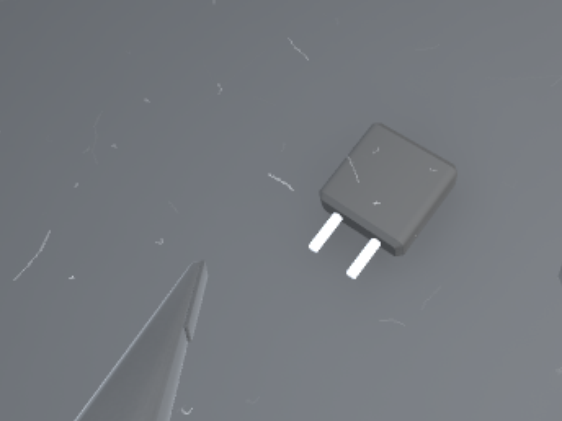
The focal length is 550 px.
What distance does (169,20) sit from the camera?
29.3cm

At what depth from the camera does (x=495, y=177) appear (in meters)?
0.22

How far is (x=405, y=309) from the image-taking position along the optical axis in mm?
211

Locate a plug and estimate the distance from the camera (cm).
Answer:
(384, 193), 21.3 cm

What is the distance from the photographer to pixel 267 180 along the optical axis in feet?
0.81

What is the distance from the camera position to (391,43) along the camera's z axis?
0.26 meters

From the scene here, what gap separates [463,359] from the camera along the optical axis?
0.20m

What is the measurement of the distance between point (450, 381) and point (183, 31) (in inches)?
8.31

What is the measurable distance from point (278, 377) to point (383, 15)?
175 millimetres

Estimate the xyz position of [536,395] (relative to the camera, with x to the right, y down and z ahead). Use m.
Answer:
(0.092, 0.066, 0.190)

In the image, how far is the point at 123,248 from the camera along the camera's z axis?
0.814 ft

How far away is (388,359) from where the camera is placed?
20.6 cm

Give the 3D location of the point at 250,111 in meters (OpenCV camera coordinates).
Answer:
(-0.014, -0.046, 0.261)
